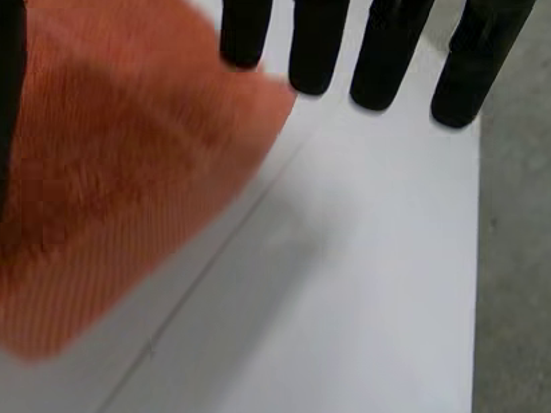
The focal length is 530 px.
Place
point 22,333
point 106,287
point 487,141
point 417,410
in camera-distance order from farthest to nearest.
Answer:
point 487,141, point 417,410, point 106,287, point 22,333

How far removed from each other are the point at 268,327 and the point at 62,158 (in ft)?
0.277

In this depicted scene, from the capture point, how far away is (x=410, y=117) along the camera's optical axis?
1.303 ft

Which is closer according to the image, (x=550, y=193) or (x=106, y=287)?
(x=106, y=287)

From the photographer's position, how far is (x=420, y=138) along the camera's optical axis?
38.3cm

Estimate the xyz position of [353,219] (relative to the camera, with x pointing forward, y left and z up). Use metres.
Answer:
(0.253, -0.036, -0.006)

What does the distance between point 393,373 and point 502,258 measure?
21.82 inches

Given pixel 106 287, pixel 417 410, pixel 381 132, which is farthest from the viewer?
pixel 381 132

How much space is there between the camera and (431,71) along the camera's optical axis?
1.702 ft

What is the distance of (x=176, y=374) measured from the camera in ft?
0.460

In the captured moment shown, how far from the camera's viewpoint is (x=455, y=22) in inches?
23.29

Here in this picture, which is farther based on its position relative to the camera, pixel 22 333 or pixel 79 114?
pixel 79 114

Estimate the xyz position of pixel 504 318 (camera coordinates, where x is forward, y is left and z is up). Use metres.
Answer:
(0.743, -0.314, -0.155)

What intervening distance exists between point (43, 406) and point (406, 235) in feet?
0.686

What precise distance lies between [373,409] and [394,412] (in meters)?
0.012

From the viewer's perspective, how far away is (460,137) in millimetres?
454

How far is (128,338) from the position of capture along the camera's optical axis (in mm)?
137

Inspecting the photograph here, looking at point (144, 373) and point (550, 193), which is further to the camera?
point (550, 193)

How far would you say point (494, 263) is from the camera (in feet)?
2.331

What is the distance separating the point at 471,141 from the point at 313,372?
1.151 feet

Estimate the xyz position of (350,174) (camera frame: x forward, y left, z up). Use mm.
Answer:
(278, -38, 16)

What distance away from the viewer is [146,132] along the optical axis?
18.3cm
